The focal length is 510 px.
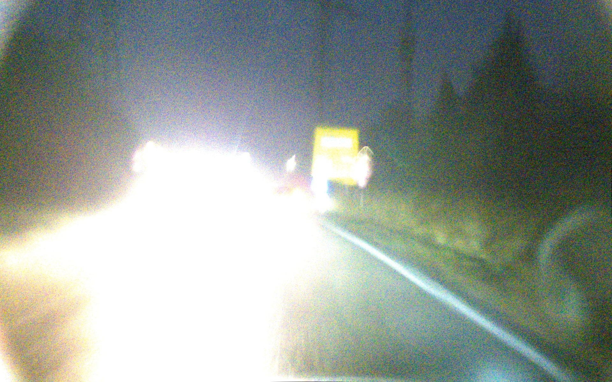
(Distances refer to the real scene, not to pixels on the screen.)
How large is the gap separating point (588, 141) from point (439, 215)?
7.60 m

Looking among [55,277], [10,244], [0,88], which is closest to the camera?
[55,277]

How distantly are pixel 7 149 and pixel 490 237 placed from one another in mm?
20017

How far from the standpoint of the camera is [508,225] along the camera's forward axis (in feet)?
50.7

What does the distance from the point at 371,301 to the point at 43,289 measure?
15.9ft

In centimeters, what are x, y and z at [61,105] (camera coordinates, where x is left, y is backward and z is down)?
(1335, -2751, -418)

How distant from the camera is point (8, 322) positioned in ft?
19.3

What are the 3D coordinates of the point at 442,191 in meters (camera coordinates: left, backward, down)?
(-6.27, -24.60, 0.15)

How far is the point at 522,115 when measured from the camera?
19.2 meters

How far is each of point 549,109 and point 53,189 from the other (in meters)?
22.4

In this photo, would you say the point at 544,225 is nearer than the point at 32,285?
No

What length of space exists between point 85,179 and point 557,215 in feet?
86.4

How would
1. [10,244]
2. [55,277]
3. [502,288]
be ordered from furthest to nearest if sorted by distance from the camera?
1. [10,244]
2. [55,277]
3. [502,288]

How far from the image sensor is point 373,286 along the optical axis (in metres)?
7.91

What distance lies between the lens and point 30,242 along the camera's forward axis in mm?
14238

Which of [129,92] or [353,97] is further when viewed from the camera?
[353,97]

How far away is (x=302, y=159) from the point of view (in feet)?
134

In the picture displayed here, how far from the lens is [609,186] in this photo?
1318 cm

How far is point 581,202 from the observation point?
13.9 m

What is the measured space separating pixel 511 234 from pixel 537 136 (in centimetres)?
442

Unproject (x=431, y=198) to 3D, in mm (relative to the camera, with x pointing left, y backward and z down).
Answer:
(-5899, -25273, 484)

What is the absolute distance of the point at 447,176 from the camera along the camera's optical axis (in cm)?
2378
